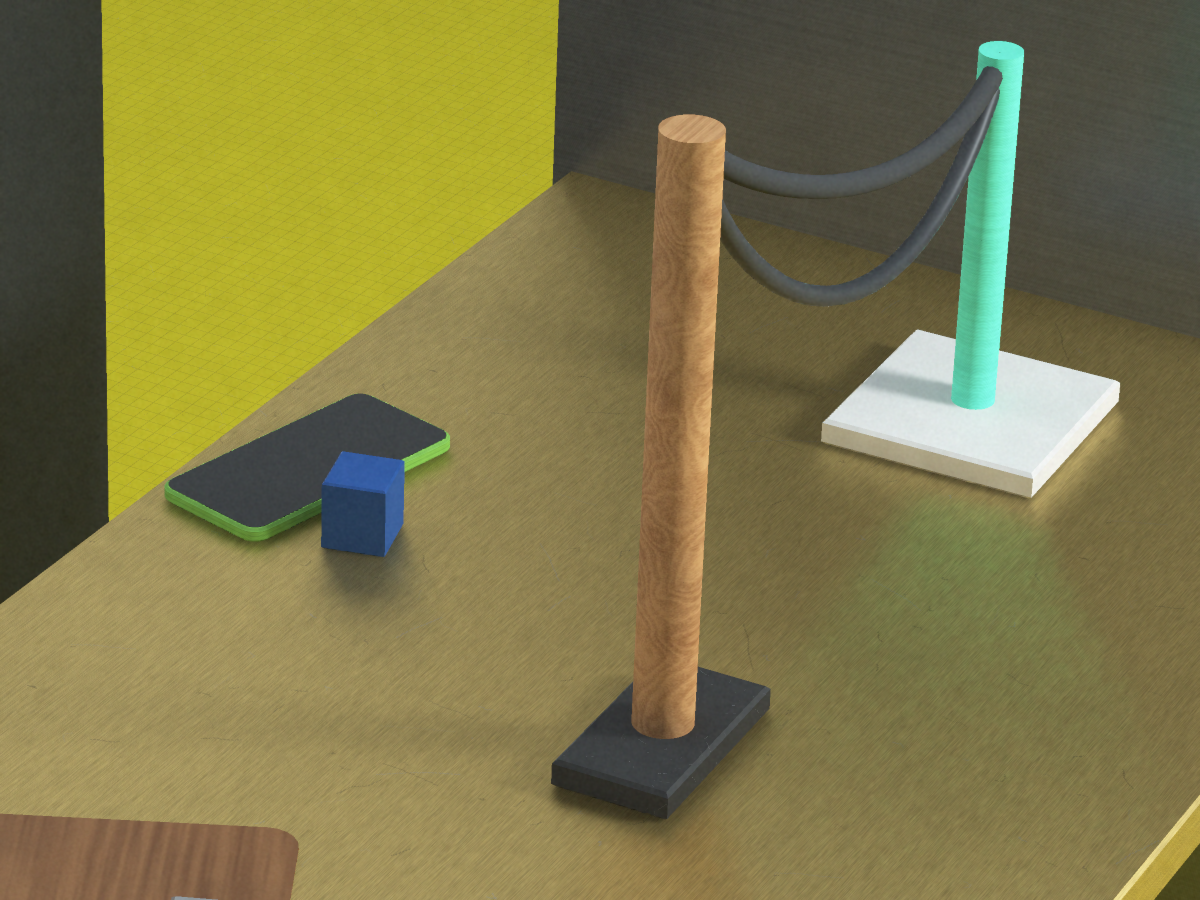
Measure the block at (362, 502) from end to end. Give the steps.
Physical span ≈ 5.0 cm
Edge pixels: (355, 552), (370, 455)
Apparent span = sqrt((370 - 355)^2 + (552 - 455)^2) = 98 px
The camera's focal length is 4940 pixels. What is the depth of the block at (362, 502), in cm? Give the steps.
Distance = focal length * physical span / apparent span = 4940 * 5.0 / 98 = 252.0 cm
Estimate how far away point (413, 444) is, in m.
2.56
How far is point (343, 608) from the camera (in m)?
2.43
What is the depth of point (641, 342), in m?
2.69
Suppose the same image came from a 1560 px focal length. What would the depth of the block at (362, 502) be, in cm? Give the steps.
Distance = focal length * physical span / apparent span = 1560 * 5.0 / 98 = 79.6 cm
